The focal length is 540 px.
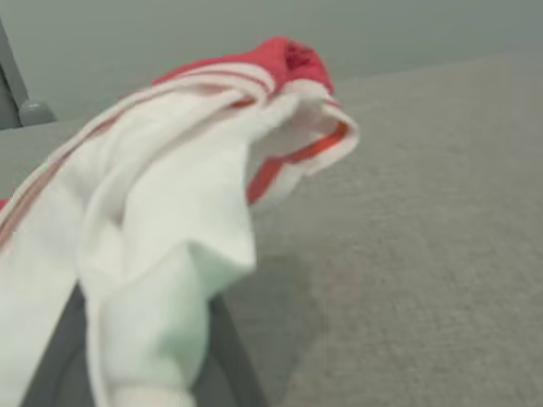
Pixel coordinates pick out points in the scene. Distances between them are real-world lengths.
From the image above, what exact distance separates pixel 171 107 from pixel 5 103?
1.860ft

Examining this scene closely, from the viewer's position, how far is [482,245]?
0.723ft

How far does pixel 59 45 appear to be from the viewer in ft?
1.811

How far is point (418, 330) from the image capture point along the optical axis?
0.622 ft

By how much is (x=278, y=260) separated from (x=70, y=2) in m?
0.443

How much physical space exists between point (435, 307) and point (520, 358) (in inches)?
1.11

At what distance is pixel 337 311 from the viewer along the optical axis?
19.5 centimetres

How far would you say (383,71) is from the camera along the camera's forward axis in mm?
623

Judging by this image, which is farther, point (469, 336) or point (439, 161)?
point (439, 161)

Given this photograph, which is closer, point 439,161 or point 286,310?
point 286,310

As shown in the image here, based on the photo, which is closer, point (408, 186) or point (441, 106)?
point (408, 186)

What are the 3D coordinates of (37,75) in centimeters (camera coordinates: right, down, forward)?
(-26.7, -14.9, 57.0)

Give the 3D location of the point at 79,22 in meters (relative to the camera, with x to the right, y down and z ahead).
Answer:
(-0.203, -0.196, 0.539)

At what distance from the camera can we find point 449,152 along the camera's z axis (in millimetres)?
270

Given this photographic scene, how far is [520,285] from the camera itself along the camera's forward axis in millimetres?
205

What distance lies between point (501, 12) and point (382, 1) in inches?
4.79

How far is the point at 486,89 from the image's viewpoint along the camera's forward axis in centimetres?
31.9
